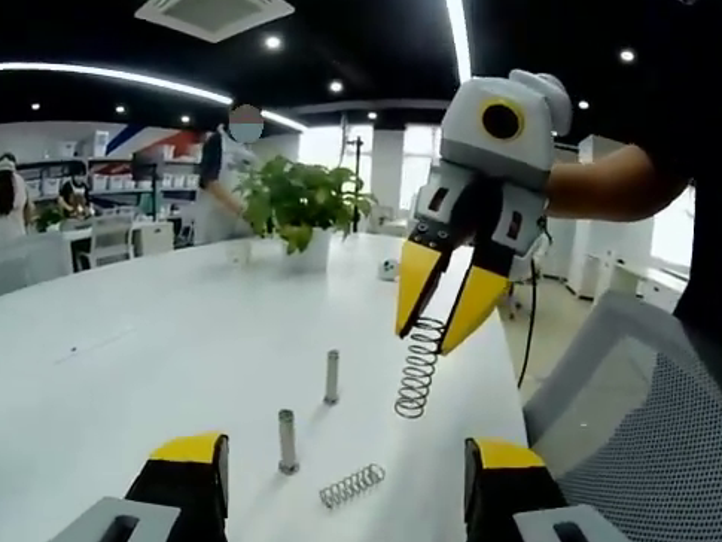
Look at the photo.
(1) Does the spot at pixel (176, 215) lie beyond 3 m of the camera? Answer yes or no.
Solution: Yes.
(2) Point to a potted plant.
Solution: (301, 207)
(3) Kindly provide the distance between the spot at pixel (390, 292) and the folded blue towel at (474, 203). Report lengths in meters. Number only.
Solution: Not in the image.
